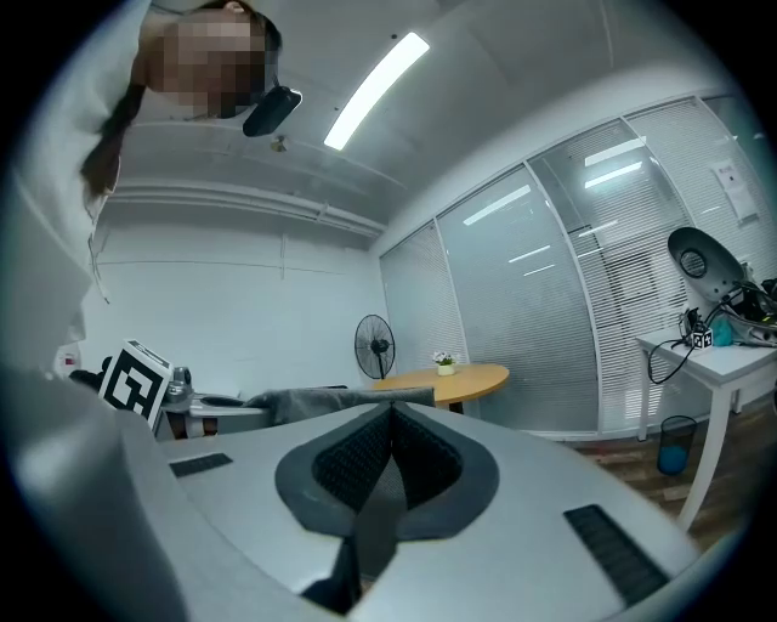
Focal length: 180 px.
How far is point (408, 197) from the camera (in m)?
2.264
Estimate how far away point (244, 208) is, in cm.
157.3
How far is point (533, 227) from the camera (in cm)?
120.6
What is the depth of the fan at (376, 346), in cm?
224.1
